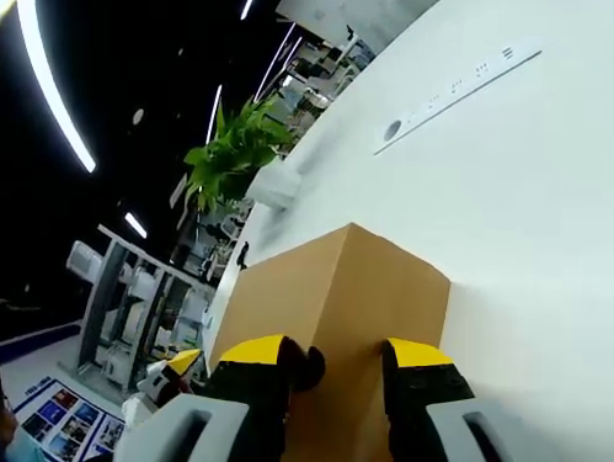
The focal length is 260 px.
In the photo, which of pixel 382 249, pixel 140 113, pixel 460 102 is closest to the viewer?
pixel 382 249

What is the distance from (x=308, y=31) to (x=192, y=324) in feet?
18.742

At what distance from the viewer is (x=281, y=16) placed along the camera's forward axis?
4.275m

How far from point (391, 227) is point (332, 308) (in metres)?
0.178

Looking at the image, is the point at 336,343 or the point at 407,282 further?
the point at 407,282

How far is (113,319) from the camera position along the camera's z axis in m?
2.759

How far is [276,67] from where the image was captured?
197.93 inches

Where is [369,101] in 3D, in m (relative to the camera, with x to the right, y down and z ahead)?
(0.146, -0.308, 0.552)

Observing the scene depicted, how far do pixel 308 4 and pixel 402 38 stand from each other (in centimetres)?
523.4

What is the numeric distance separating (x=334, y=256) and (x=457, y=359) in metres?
0.108

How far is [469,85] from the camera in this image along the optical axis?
22.8 cm

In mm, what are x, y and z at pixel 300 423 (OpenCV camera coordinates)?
(-4, 86, 93)

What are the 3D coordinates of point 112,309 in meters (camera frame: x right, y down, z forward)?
(-2.819, 1.147, 2.841)

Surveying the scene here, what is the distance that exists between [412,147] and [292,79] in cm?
554.8

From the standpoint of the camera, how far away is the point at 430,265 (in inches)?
5.71

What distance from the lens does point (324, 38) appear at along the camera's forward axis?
172.48 inches

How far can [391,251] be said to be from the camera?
133mm

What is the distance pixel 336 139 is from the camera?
65.7 centimetres

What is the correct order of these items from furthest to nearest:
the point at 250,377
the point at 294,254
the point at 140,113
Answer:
the point at 140,113 > the point at 294,254 > the point at 250,377

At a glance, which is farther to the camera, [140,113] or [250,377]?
[140,113]

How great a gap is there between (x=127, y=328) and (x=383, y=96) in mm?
4206

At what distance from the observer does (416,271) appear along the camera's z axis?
0.138 m

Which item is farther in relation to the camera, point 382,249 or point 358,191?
point 358,191
